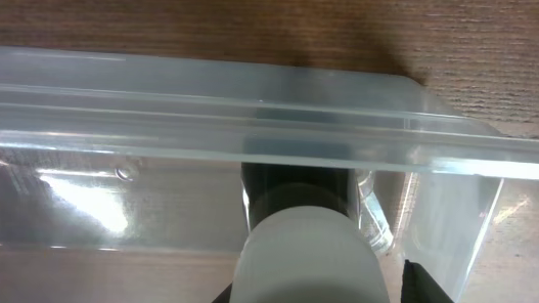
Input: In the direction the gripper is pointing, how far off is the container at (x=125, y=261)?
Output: 8.7 centimetres
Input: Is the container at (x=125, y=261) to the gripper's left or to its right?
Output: Left
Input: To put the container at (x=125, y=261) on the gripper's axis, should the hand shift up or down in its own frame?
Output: Down
